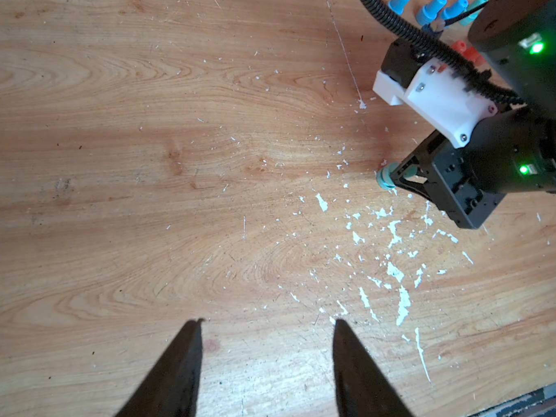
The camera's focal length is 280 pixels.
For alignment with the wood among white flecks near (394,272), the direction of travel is right.
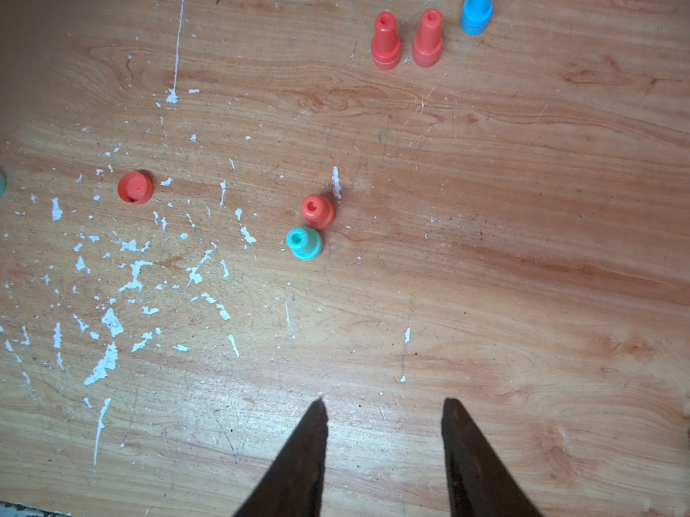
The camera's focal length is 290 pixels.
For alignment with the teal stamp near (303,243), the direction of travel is left.
